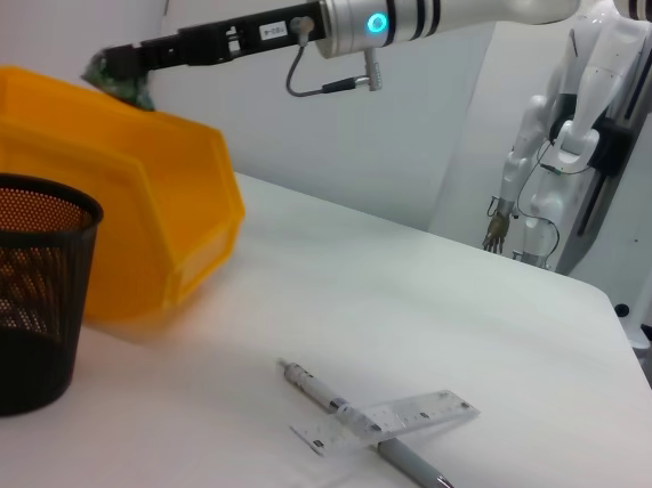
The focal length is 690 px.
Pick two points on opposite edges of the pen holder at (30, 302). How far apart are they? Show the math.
Real span: about 12.3 cm
Edge pixels: (46, 180), (46, 405)
Span in pixels = 405 - 180 = 225 px
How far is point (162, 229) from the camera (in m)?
0.427
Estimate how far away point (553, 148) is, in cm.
193.6
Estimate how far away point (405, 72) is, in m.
0.854
